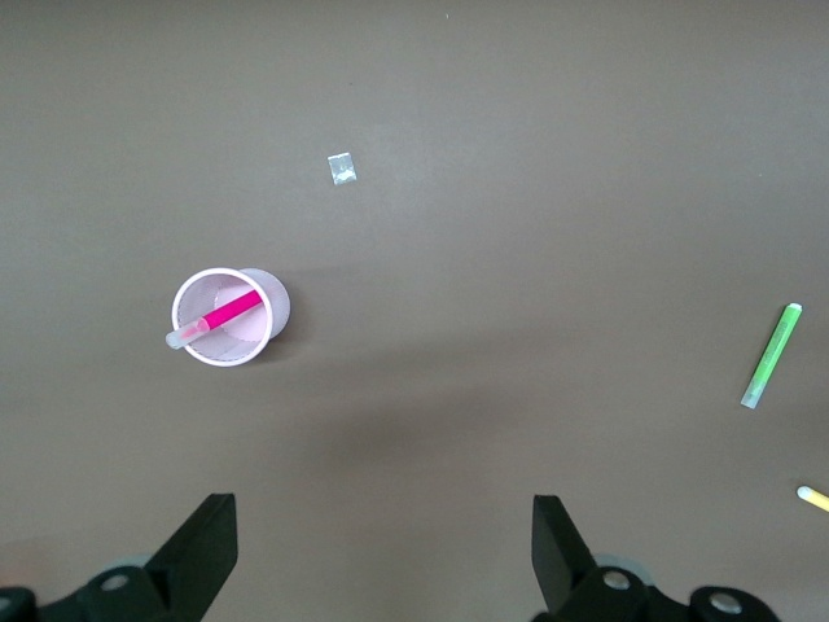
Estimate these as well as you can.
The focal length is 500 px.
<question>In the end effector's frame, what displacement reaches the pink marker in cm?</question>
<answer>Left: 17.9 centimeters; up: 3.3 centimeters; forward: 29.8 centimeters.</answer>
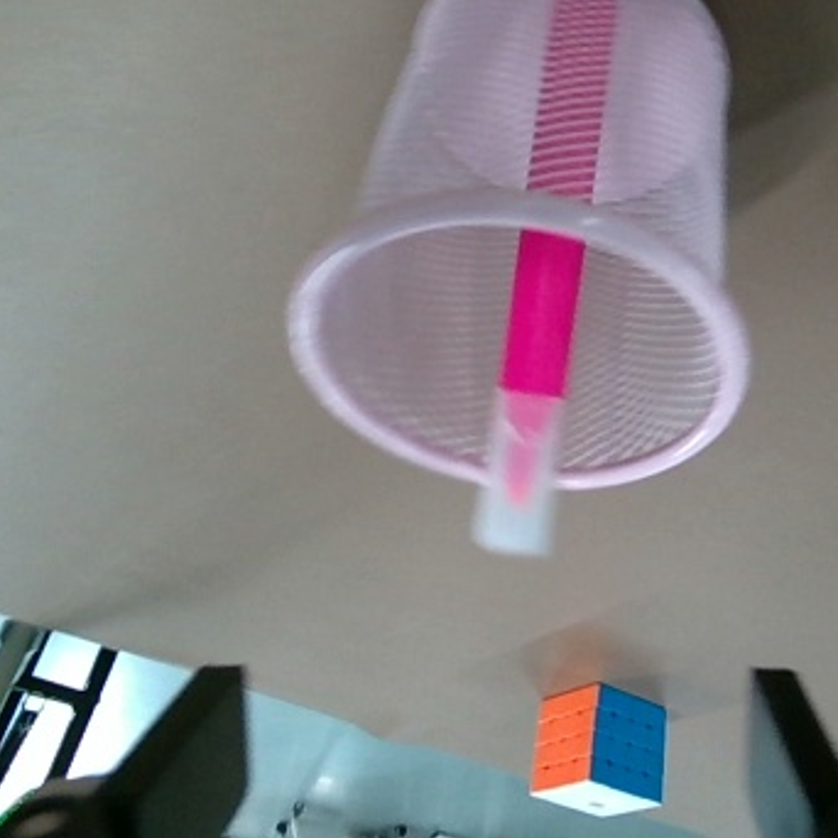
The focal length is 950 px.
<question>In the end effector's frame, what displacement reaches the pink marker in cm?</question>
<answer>Right: 1.2 centimeters; up: 10.6 centimeters; forward: 2.6 centimeters.</answer>
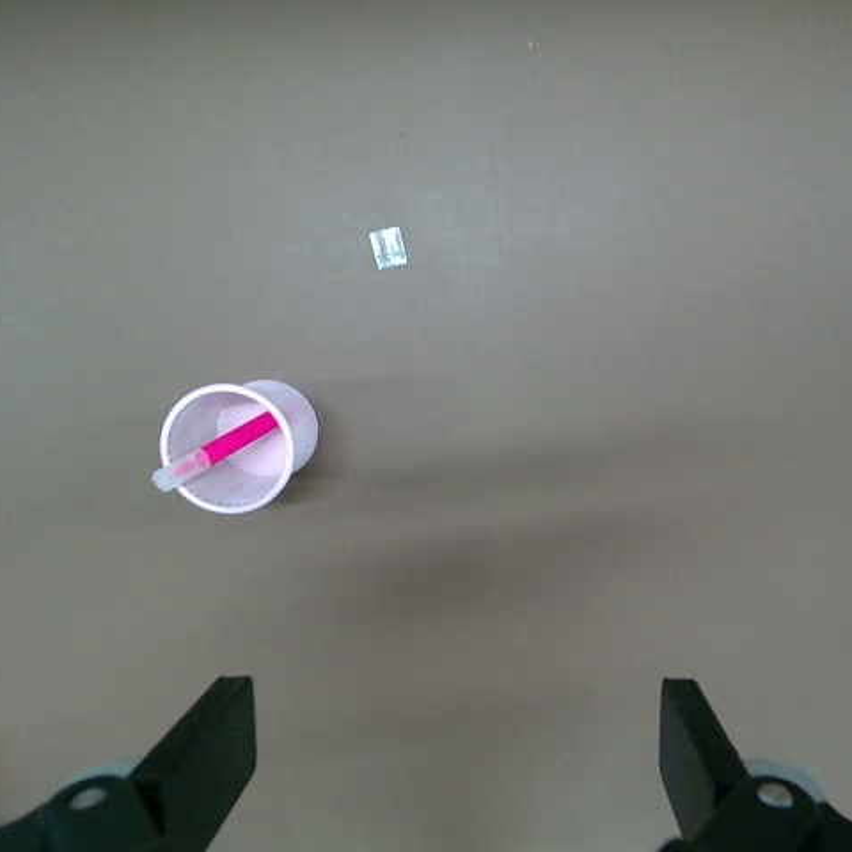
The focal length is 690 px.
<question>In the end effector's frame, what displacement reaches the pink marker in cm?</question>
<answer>Left: 20.6 centimeters; up: 1.2 centimeters; forward: 30.1 centimeters.</answer>
